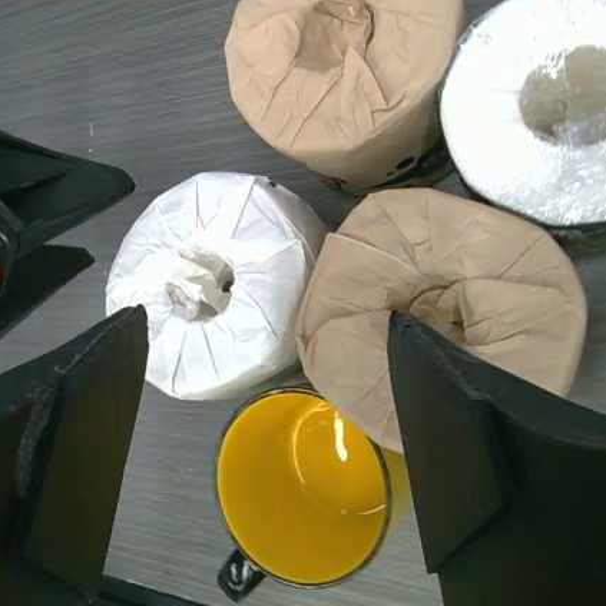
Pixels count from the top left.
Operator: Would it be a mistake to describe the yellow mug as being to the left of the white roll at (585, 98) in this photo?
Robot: no
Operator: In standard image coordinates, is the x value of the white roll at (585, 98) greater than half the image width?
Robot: yes
